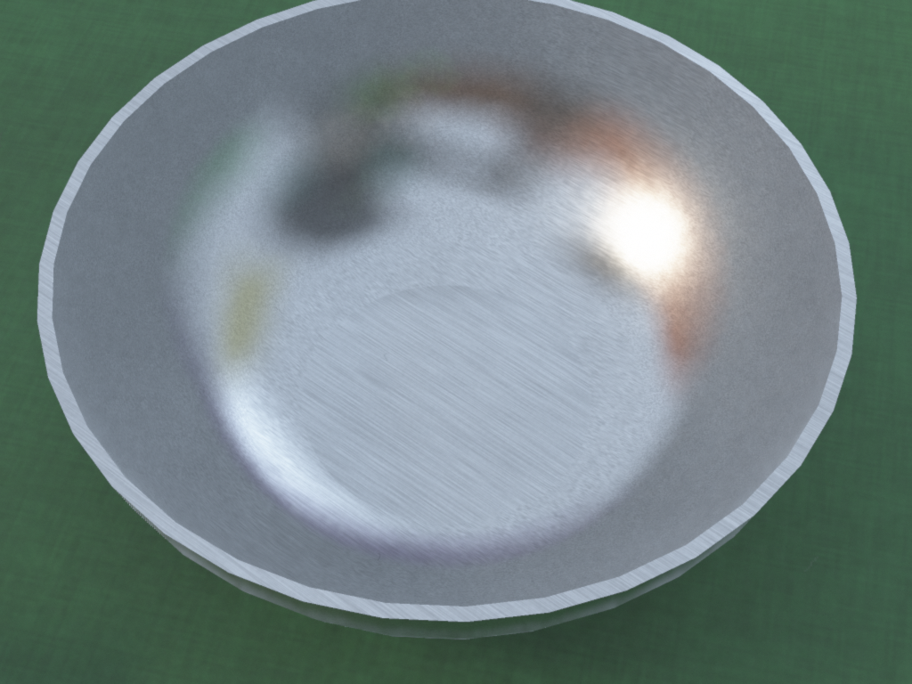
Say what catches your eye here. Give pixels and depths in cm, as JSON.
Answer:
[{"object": "bowl", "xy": [446, 310], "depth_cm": 38.6}]

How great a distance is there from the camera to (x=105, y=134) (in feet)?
1.14

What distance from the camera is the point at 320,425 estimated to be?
0.36 m

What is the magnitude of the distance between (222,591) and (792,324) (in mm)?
139

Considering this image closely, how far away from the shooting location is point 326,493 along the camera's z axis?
353 millimetres

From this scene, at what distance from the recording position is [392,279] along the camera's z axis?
391 millimetres

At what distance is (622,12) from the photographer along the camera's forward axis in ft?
1.50

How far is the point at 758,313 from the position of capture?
35.4cm

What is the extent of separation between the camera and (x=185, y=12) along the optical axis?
0.46 m

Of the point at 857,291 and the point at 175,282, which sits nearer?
the point at 175,282

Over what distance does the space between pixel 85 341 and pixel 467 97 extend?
0.389 feet

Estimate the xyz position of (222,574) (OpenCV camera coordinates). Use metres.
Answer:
(-0.044, 0.043, 0.290)

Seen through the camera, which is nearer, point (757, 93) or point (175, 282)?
point (175, 282)

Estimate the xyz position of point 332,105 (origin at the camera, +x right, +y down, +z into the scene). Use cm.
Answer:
(-3.1, -5.9, 38.7)

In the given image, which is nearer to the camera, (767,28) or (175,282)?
(175,282)

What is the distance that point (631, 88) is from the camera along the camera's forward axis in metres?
0.38

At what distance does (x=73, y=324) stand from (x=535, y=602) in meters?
0.12

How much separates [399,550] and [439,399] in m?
0.04
